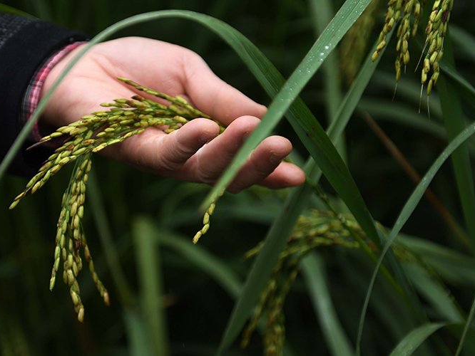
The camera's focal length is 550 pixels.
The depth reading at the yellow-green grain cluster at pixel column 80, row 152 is 13.7 inches.
